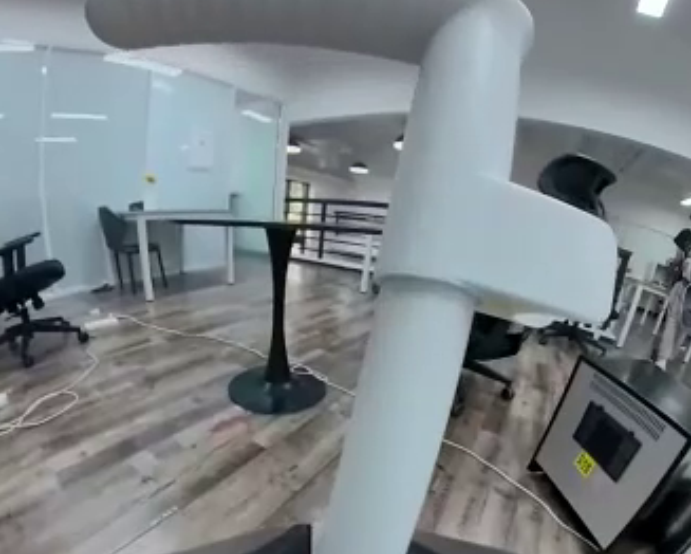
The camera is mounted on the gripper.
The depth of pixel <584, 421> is 713 millimetres.
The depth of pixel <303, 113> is 4614 millimetres.
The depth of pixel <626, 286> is 2875 millimetres.
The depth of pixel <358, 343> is 1927 millimetres.
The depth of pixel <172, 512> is 607 millimetres.
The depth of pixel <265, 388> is 1252 millimetres.
